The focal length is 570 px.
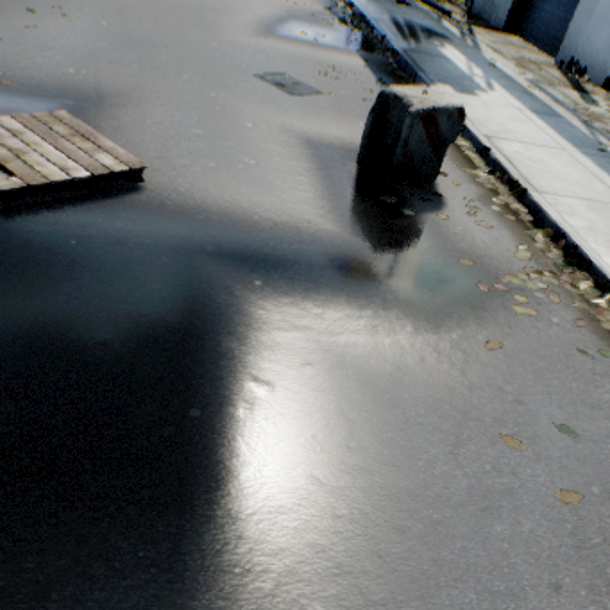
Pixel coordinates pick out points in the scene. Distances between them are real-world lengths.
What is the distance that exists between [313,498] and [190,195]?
11.4ft

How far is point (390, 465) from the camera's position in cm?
313

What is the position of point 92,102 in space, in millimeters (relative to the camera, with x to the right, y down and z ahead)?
(-2362, -2180, 6938)

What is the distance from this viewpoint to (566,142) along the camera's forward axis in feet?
29.9

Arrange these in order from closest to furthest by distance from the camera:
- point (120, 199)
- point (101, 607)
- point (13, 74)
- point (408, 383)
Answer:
point (101, 607), point (408, 383), point (120, 199), point (13, 74)

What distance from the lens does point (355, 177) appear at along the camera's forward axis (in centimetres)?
669

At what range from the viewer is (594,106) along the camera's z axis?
1192cm

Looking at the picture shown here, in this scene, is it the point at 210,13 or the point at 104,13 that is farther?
the point at 210,13

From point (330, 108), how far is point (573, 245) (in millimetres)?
4248

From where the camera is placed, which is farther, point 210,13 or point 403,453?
point 210,13

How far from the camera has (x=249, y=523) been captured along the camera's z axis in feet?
8.66

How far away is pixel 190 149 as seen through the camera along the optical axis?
21.0 feet

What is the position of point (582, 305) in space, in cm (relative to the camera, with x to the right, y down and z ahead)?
(252, 3, 519)

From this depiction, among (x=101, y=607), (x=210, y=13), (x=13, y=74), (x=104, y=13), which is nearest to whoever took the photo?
(x=101, y=607)

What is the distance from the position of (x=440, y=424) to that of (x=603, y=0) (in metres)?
13.7

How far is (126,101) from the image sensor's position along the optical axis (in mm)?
7218

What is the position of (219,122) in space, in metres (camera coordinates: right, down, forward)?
(-1.00, -2.08, 7.27)

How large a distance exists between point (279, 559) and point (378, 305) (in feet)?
8.03

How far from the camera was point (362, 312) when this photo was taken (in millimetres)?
4413

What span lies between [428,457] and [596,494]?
105cm

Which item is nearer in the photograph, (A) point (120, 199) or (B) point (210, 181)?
(A) point (120, 199)

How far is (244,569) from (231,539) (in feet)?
0.55

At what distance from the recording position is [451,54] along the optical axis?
43.3ft
